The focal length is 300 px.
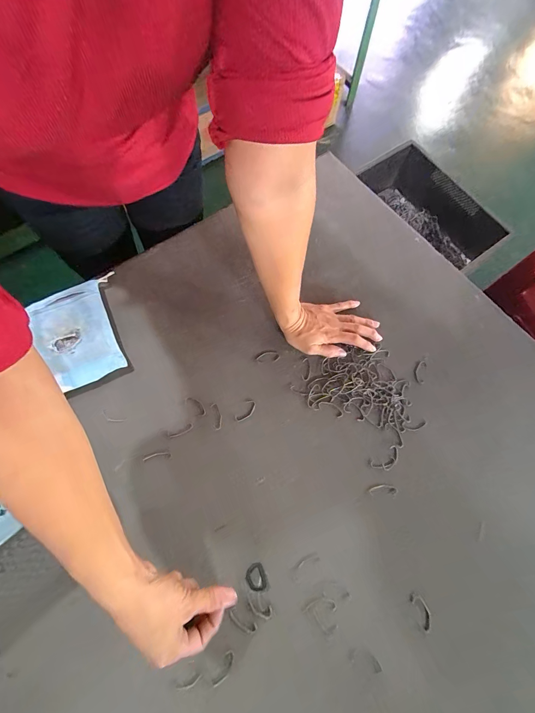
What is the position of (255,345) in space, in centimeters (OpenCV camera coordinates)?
(-1.9, -1.8, 50.1)

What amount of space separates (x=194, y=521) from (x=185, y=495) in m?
0.03

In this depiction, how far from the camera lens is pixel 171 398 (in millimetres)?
464

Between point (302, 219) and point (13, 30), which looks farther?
point (302, 219)

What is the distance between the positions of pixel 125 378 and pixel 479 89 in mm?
2558

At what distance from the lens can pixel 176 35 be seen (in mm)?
189

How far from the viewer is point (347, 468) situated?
0.43m

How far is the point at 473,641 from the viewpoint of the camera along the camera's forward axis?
379 millimetres

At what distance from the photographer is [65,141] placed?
25.6 centimetres

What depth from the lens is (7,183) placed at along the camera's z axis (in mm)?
310

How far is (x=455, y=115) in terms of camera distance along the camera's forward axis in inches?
69.76

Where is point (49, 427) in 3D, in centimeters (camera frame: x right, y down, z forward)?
(-17.9, 5.8, 24.9)

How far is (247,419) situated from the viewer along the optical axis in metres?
0.45

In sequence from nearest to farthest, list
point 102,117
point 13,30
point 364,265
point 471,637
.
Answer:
point 13,30 < point 102,117 < point 471,637 < point 364,265

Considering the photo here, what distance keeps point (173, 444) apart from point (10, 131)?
368mm

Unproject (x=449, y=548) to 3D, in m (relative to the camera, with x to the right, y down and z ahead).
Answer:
(0.242, 0.256, 0.403)

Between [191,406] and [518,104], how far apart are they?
2742 mm

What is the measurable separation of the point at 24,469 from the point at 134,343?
282mm

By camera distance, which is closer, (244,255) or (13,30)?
(13,30)

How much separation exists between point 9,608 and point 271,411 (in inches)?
15.72

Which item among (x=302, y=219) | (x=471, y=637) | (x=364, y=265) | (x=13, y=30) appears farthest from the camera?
(x=364, y=265)

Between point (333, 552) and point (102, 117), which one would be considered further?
point (333, 552)

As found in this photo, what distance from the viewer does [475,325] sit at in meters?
0.52
